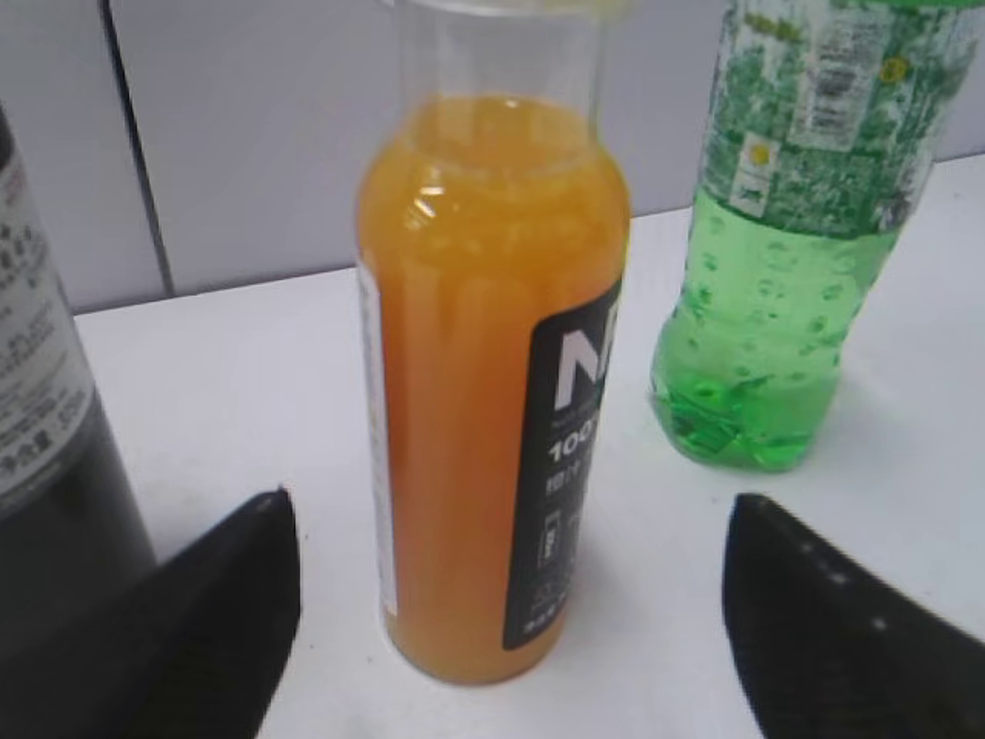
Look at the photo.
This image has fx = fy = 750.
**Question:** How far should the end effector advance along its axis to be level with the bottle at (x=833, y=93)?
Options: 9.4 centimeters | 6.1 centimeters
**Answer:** 9.4 centimeters

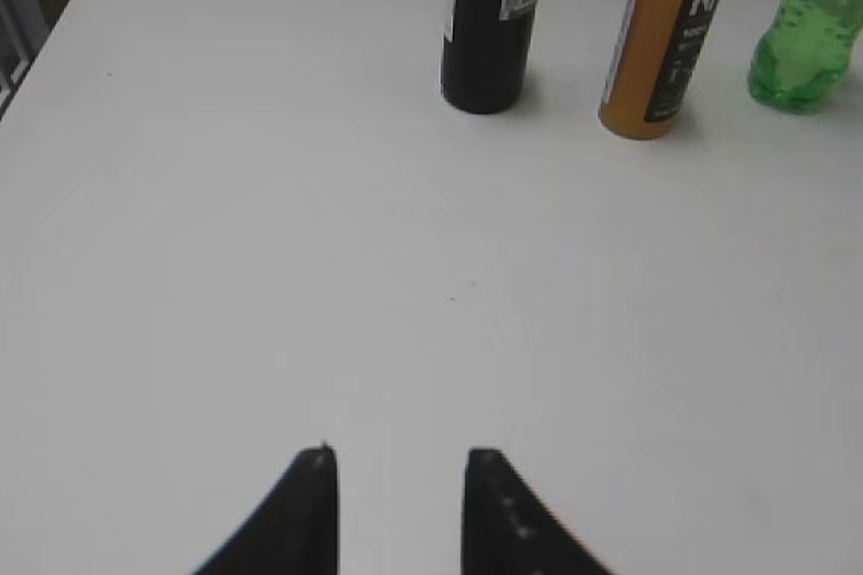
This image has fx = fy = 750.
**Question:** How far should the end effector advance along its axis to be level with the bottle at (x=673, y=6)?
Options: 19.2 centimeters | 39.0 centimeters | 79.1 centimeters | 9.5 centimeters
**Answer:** 39.0 centimeters

